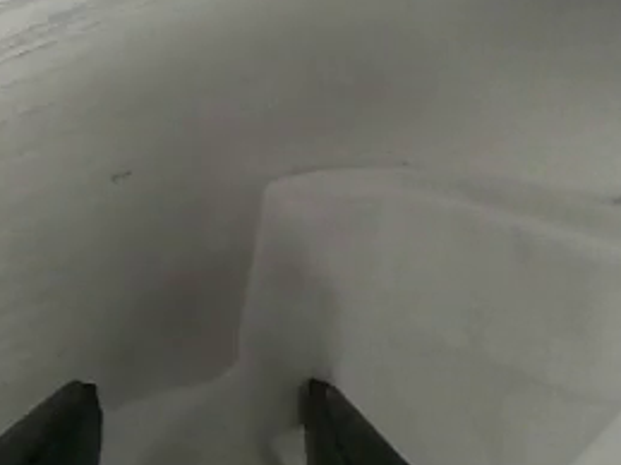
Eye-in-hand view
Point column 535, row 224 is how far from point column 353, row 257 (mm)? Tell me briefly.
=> Close to 34 millimeters.
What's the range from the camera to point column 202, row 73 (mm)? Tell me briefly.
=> Somewhere near 153 millimeters.
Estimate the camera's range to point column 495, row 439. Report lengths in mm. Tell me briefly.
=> It's 177 millimeters away.
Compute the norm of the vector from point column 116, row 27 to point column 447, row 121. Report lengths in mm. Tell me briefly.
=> I get 57 millimeters.
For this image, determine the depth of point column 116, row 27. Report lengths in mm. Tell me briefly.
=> That's 148 millimeters.
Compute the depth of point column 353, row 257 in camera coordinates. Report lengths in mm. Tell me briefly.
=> It's about 164 millimeters away.
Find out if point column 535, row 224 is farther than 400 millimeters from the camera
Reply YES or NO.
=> NO
